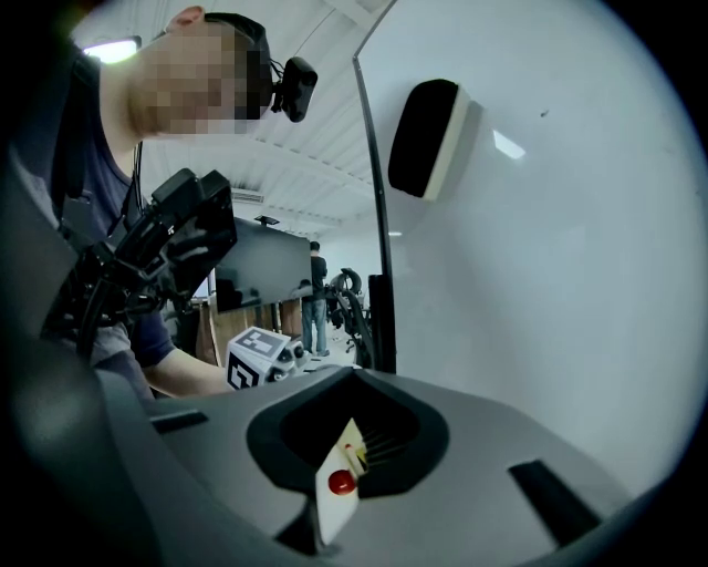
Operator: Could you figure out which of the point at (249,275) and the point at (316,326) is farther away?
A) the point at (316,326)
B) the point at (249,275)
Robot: A
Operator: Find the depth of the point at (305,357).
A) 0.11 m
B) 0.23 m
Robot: B
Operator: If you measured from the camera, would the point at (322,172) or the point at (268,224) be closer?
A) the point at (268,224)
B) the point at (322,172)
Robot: A
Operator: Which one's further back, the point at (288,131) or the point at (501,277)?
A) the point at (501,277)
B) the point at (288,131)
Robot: B
